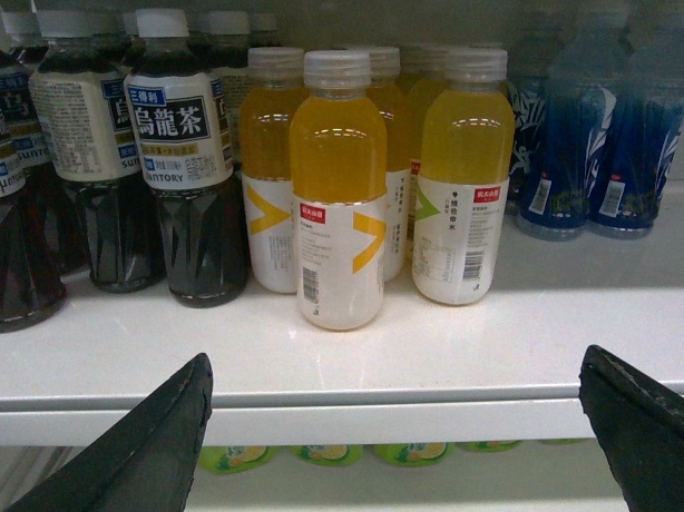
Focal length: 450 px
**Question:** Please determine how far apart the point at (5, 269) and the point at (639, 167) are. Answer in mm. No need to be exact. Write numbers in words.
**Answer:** Five hundred fifty-eight millimetres

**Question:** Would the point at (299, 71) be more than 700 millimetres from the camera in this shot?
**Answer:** No

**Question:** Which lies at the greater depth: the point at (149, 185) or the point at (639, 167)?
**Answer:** The point at (639, 167)

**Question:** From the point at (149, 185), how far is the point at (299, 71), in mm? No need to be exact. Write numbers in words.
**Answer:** One hundred thirty-one millimetres

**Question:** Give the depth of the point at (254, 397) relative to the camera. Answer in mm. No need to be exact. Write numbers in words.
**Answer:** Two hundred seventy-four millimetres

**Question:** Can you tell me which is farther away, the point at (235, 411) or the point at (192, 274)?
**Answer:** The point at (192, 274)

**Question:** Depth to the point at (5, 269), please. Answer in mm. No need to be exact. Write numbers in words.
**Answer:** Three hundred ten millimetres

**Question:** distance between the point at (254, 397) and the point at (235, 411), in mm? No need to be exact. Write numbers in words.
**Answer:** Fourteen millimetres

